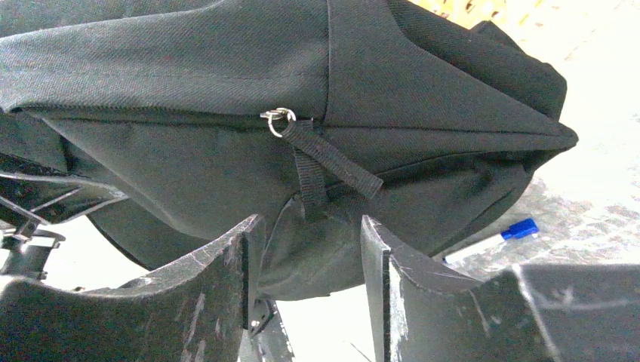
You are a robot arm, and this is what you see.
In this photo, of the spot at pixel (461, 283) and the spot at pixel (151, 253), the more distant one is the spot at pixel (151, 253).
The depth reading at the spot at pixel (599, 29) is 352 millimeters.
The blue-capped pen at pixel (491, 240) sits 348 millimeters from the camera.
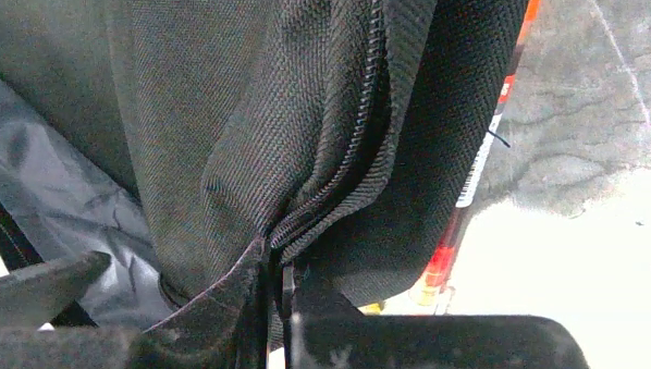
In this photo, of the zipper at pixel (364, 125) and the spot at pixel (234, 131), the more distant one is the spot at pixel (234, 131).
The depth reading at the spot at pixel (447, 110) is 109 millimeters.
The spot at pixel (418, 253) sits 134 millimeters from the camera.
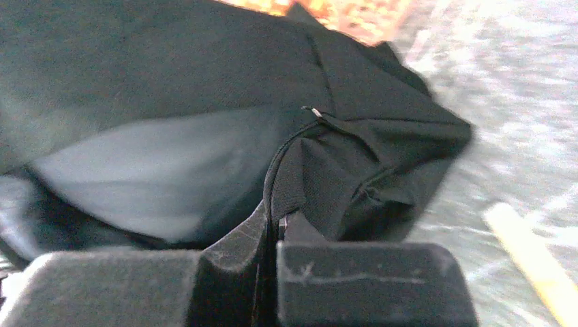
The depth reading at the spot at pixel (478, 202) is 300 millimeters.
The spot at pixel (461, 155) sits 315 millimeters from the camera.
